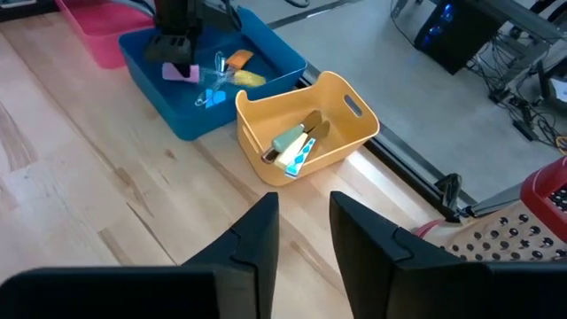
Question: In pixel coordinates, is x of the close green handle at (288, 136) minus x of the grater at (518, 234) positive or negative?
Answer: Negative

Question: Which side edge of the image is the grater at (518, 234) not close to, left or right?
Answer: Left

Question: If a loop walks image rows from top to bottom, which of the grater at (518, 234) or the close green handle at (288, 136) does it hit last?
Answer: The grater

